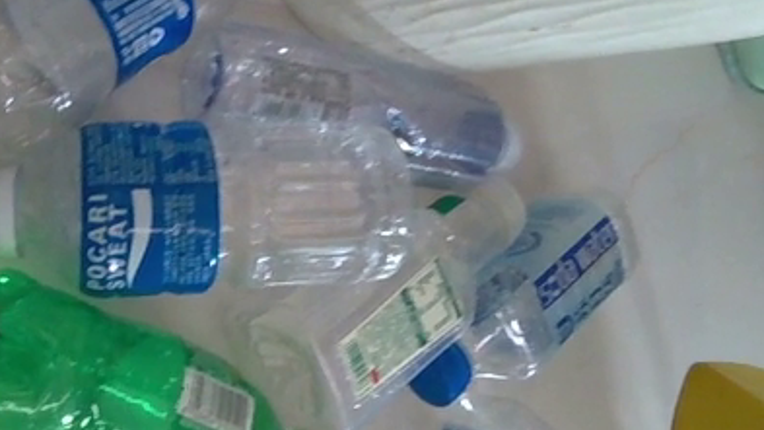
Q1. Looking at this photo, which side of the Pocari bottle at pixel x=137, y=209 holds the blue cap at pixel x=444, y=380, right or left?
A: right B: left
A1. A

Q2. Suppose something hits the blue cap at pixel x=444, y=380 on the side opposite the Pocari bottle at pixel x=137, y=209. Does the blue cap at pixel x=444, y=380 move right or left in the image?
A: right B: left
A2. B

